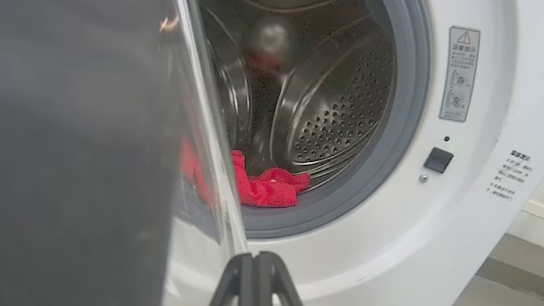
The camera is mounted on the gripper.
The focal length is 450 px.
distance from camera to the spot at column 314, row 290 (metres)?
It's 0.496 m away.
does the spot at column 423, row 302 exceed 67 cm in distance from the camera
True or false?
False
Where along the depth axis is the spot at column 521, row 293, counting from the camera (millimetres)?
Close to 1220 mm.
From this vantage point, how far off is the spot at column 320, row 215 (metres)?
Estimated at 0.474 m.
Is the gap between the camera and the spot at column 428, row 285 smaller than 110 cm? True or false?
True
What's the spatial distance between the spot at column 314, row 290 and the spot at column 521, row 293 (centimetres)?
It comes to 99.5 cm.
